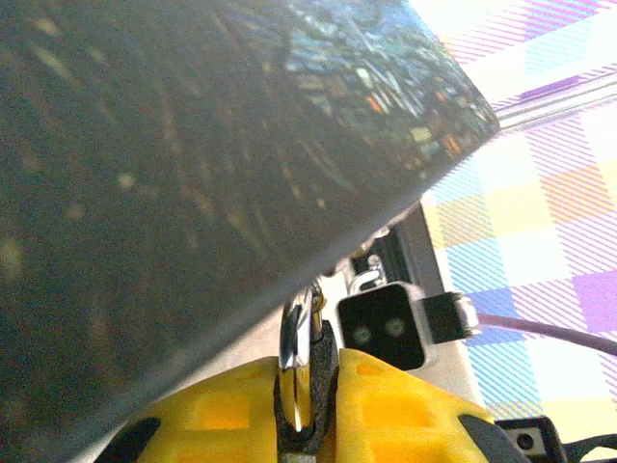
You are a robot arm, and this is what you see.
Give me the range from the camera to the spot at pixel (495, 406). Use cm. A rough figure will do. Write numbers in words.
fifty-nine centimetres

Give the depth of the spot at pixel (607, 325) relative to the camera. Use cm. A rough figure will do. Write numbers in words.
fifty-six centimetres

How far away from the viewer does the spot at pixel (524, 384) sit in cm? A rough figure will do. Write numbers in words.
fifty-eight centimetres

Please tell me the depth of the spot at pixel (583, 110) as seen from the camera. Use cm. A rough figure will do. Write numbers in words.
sixty-four centimetres

